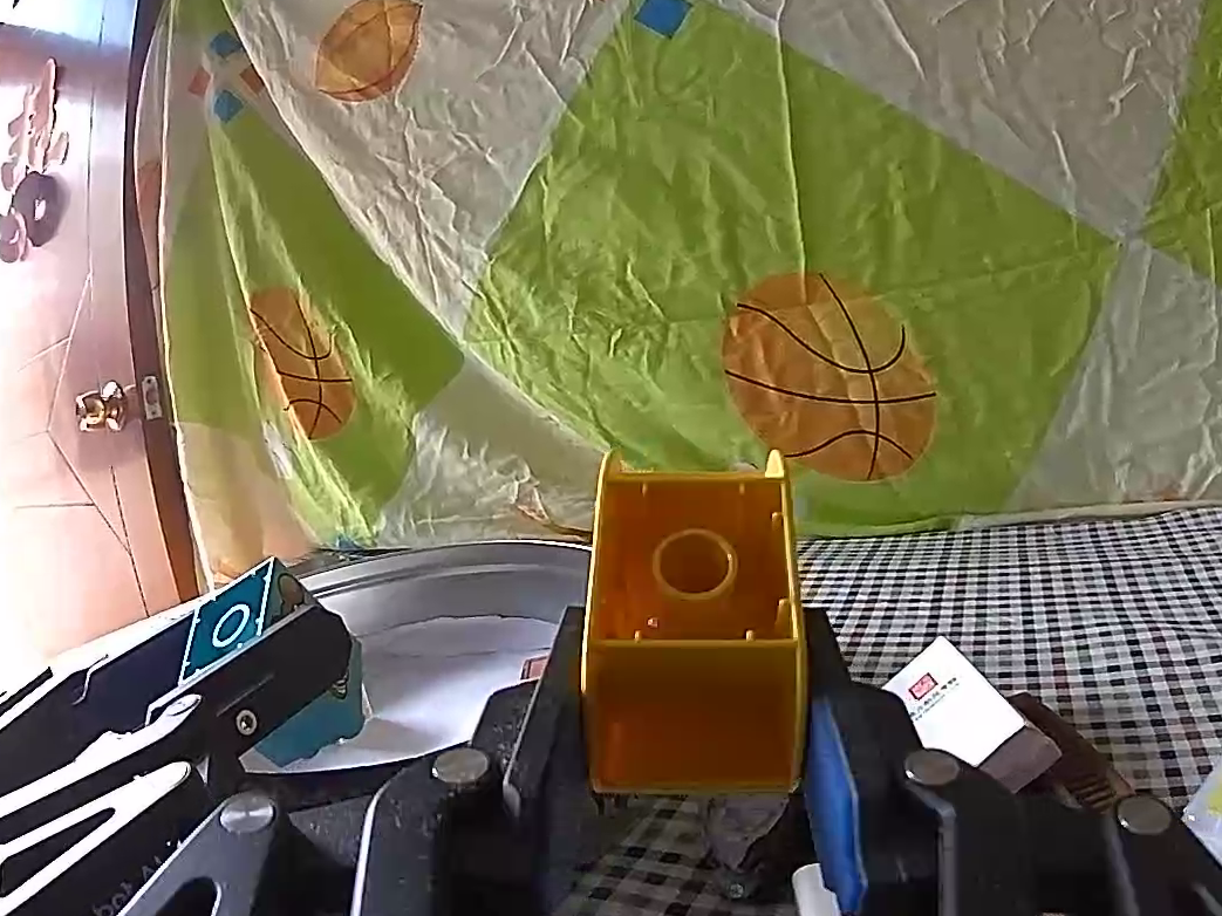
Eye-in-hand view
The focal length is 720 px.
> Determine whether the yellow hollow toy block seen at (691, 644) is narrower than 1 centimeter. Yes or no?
No
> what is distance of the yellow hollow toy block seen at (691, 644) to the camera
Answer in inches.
3.8
